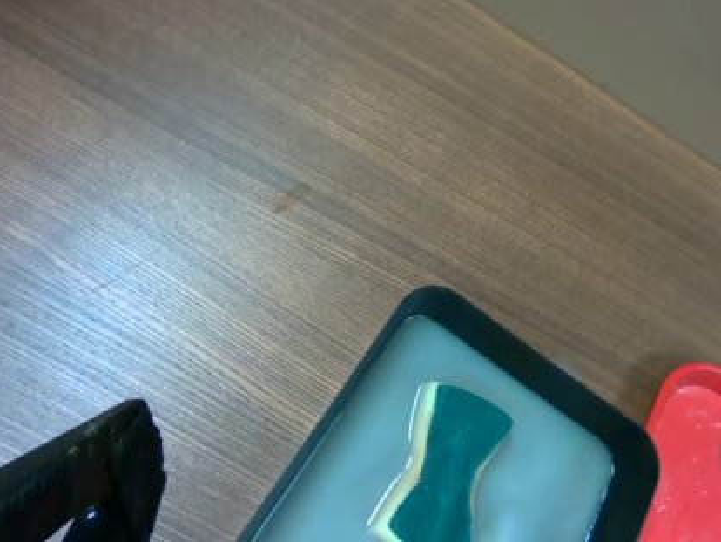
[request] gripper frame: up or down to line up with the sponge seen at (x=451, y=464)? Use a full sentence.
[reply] To aim directly at the sponge seen at (x=451, y=464), the end effector must shift, in its own frame, down.
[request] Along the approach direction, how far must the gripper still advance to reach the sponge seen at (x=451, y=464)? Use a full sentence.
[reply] The remaining forward travel before the fingers are even with the sponge seen at (x=451, y=464) is 155 mm.
